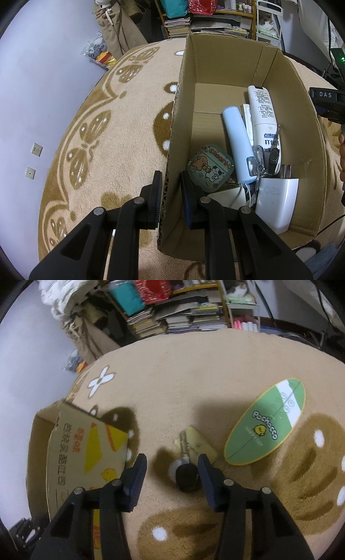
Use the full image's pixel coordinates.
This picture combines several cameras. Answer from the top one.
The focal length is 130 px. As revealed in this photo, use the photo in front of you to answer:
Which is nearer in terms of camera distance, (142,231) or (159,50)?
(142,231)

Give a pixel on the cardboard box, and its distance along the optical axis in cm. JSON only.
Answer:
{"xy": [173, 137], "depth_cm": 9.1}

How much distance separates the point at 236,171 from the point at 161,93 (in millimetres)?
193

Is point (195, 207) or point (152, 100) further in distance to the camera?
point (152, 100)

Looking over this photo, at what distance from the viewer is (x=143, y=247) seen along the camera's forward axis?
14.7 centimetres

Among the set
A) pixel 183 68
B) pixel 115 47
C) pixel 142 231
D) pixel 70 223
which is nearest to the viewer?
pixel 183 68

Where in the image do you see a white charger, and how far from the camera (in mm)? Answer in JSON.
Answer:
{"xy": [276, 205], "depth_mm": 92}

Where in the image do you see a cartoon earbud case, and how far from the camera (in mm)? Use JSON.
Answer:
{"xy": [210, 168], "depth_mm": 149}

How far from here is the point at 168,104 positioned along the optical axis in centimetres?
23.5

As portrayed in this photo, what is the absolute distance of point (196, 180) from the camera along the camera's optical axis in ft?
0.486

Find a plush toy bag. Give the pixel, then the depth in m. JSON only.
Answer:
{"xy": [99, 53], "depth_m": 0.768}

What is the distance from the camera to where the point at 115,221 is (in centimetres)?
6.1

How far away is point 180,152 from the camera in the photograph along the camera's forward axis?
0.117 meters

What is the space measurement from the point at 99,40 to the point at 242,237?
1239mm

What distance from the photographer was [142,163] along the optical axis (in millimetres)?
200

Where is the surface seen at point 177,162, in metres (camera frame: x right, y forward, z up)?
(0.006, 0.107, -0.018)

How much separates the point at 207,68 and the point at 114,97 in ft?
0.743

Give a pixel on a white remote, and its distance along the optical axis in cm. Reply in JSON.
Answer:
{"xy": [262, 109], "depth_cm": 15.4}

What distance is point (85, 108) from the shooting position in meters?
0.324

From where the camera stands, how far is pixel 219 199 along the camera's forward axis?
137 mm

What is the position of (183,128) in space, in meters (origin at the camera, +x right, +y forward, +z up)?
(0.012, 0.125, 0.012)

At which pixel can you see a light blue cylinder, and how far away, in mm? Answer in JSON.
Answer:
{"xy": [237, 142], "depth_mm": 150}

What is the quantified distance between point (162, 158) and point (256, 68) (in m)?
0.215
